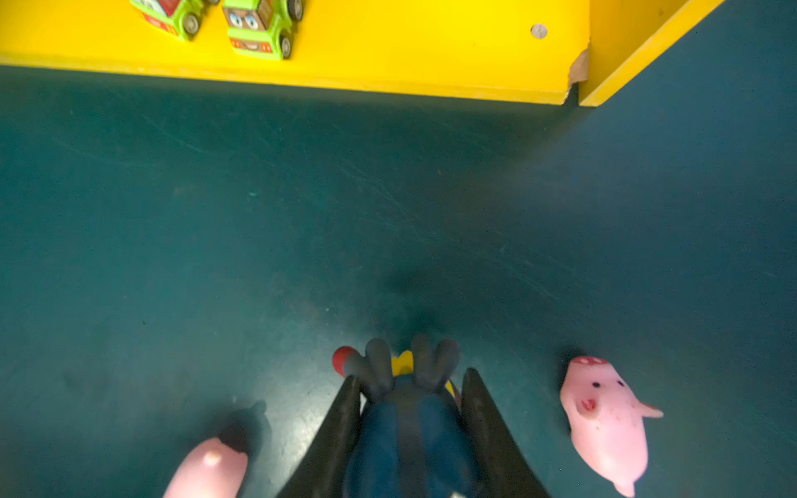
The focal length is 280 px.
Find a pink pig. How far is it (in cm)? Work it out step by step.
Position in the image: (602, 405)
Opposite edges: (579, 453), (633, 394)
Apparent span = √((633 - 579)² + (453 - 394)²) = 80 px
Actual span ≈ 3.7 cm
Distance from the camera = focal length · actual span / apparent span = 280 · 3.7 / 80 = 12.9 cm
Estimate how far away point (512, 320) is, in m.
0.16
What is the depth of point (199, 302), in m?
0.16
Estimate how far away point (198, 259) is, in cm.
16.6
